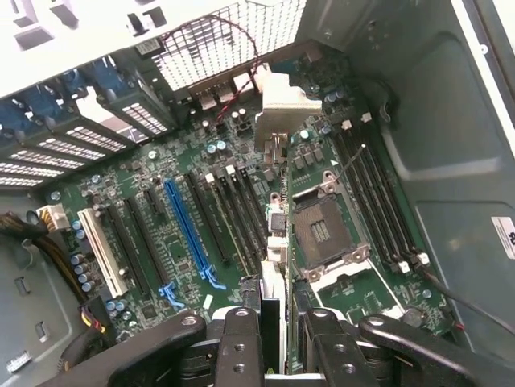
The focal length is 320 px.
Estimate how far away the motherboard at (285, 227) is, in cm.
31.1
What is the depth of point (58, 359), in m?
0.246
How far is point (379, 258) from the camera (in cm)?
30.9
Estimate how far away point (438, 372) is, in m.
0.084
